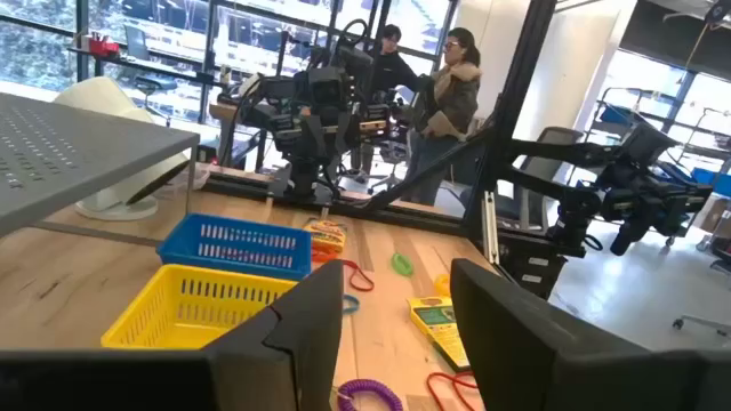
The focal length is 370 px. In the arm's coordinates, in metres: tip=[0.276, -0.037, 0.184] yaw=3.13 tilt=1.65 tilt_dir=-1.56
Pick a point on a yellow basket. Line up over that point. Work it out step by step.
Yellow basket: at (194, 301)
Where the gripper would land: below the image
Offset right in the image ≈ -0.140 m
Offset up in the image ≈ 0.209 m
Image right, in the arm's axes = (cos(yaw), sin(yaw)) = (cos(3.13), sin(3.13)) = (-1.000, 0.012)
Image up, in the arm's axes = (-sin(yaw), cos(yaw)) = (-0.012, -1.000)
Move = offset right * image right + offset up * image up = -0.140 * (-1.000, 0.012) + 0.209 * (-0.012, -1.000) = (0.137, -0.211) m
Goal = tip + move = (0.276, -0.037) + (0.137, -0.211) = (0.413, -0.248) m
Length of the move = sqrt(0.137^2 + (-0.211)^2) = 0.252 m
Lined up before the move (within 0.02 m)? 0.252 >= 0.02, so no
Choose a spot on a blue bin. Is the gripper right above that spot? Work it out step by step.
Blue bin: at (217, 243)
Where the gripper would land: below the image
Offset right in the image ≈ -0.169 m
Offset up in the image ≈ 0.335 m
Image right, in the arm's axes = (cos(yaw), sin(yaw)) = (cos(3.13), sin(3.13)) = (-1.000, 0.012)
Image up, in the arm's axes = (-sin(yaw), cos(yaw)) = (-0.012, -1.000)
Move = offset right * image right + offset up * image up = -0.169 * (-1.000, 0.012) + 0.335 * (-0.012, -1.000) = (0.165, -0.337) m
Goal = tip + move = (0.276, -0.037) + (0.165, -0.337) = (0.441, -0.374) m
Length of the move = sqrt(0.165^2 + (-0.337)^2) = 0.375 m
Lined up (within 0.02 m)? 0.375 >= 0.02, so no
